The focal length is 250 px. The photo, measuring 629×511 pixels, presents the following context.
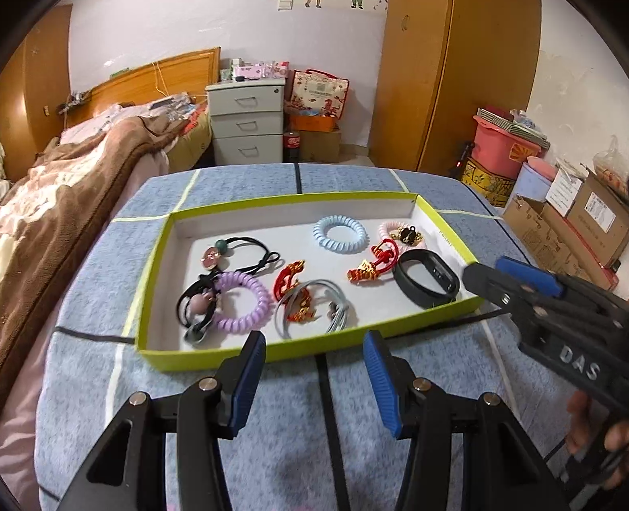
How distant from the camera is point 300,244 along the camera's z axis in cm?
23.6

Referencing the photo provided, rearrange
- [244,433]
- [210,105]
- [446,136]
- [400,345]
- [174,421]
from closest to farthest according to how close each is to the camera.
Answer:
[174,421], [244,433], [400,345], [446,136], [210,105]

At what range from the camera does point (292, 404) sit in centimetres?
13.4

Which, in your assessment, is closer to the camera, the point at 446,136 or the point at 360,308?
the point at 360,308

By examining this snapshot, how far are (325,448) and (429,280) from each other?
6.72 inches

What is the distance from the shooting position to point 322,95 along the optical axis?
1.310 metres

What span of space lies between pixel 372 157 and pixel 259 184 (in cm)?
153.5

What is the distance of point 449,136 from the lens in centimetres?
88.2

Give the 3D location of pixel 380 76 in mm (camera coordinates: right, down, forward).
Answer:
(434, -1204, 1296)

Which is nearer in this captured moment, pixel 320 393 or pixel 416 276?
pixel 320 393

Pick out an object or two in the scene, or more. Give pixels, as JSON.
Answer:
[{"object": "tray", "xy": [221, 353]}]

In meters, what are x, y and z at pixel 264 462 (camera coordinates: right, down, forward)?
(-0.029, 0.119, 0.104)

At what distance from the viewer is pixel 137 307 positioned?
16.9 cm

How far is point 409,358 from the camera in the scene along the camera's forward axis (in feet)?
0.522

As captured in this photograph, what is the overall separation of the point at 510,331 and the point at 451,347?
0.083 meters

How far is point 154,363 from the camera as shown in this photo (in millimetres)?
123

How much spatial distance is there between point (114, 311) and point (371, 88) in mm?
1835

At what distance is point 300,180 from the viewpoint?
33.0 cm
